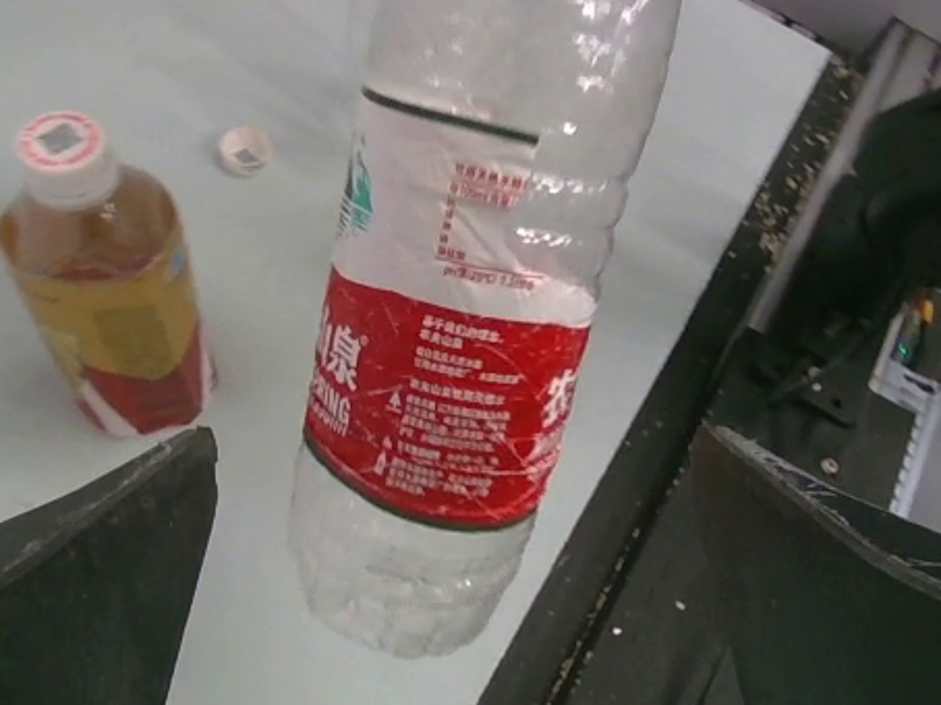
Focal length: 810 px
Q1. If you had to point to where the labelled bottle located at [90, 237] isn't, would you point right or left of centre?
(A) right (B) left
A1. (A) right

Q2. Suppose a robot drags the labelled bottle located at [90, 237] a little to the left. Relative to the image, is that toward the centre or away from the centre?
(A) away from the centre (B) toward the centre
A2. (A) away from the centre

